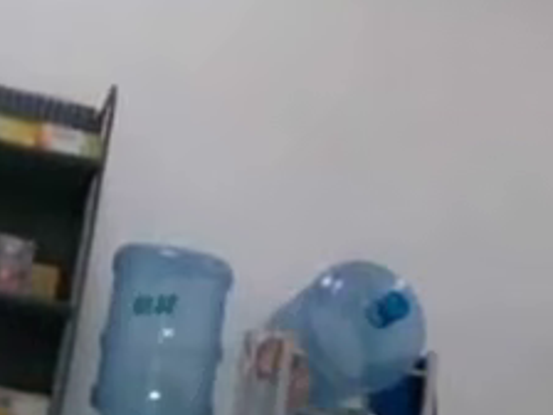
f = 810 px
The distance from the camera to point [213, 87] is 216 centimeters.
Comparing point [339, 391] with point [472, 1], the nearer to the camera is point [339, 391].
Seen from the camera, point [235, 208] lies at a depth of 212 centimeters.
